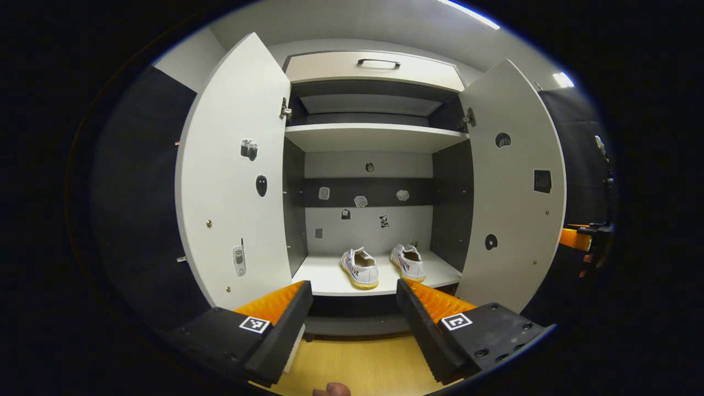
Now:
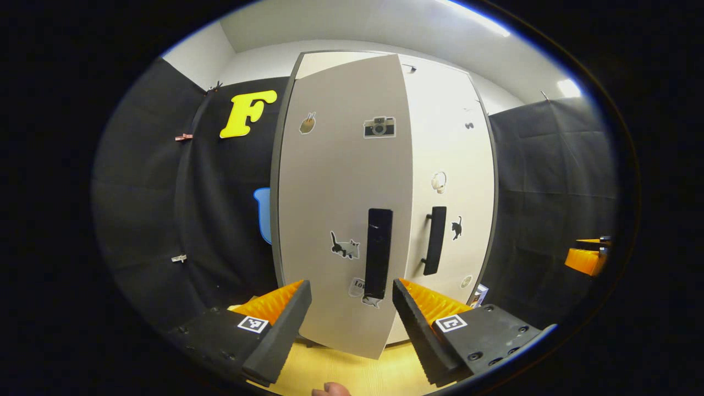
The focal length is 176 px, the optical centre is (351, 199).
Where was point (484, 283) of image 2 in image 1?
hidden
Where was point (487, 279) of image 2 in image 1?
hidden
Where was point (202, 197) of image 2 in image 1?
hidden
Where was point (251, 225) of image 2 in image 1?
hidden
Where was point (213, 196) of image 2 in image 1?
hidden
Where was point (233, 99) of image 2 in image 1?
hidden
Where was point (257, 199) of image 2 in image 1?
hidden
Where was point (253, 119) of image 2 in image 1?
hidden
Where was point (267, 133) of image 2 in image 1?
hidden
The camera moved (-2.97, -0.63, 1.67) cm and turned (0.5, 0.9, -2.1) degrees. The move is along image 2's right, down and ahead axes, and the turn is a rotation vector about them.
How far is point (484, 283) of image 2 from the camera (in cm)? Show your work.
In image 1: hidden, so can't triangulate
Depth ≈ 71.7 cm
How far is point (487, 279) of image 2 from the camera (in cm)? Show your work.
In image 1: hidden, so can't triangulate
Depth ≈ 71.5 cm
